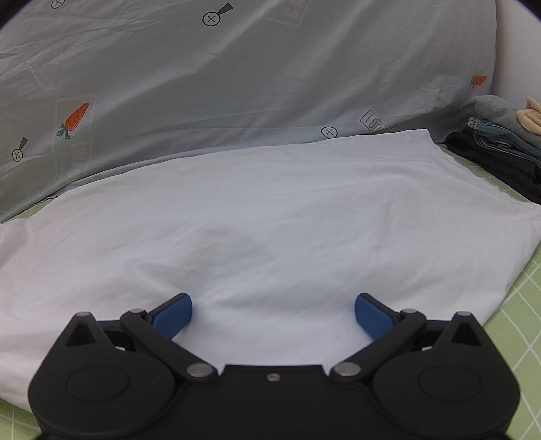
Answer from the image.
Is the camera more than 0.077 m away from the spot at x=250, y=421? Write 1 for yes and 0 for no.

0

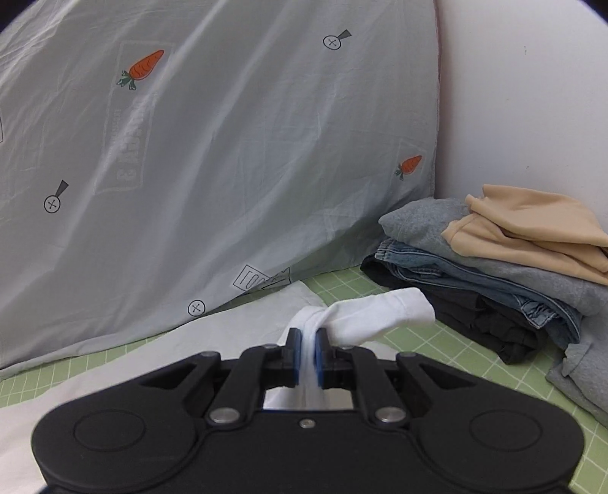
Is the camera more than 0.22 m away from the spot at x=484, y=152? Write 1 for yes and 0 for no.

1

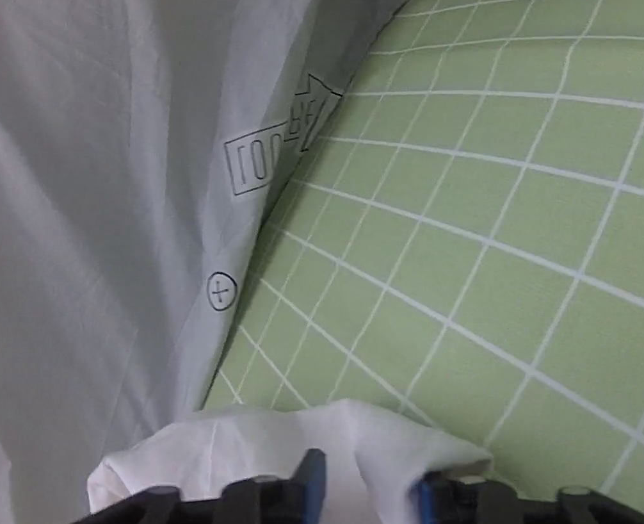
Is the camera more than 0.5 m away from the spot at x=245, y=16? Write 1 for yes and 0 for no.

0

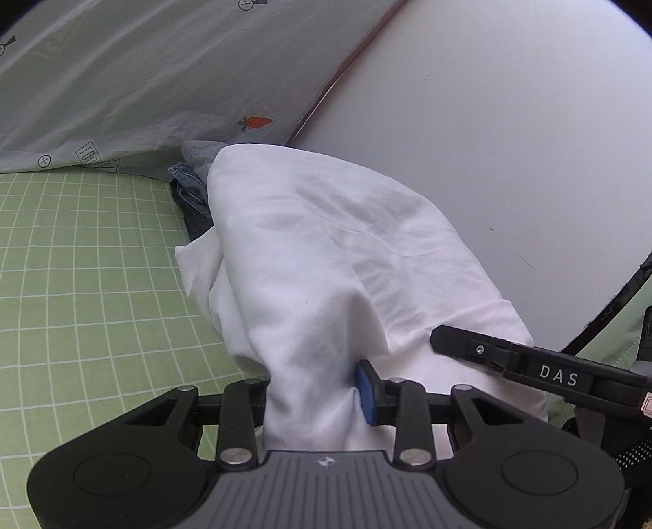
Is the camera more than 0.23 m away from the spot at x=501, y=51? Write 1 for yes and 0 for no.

1

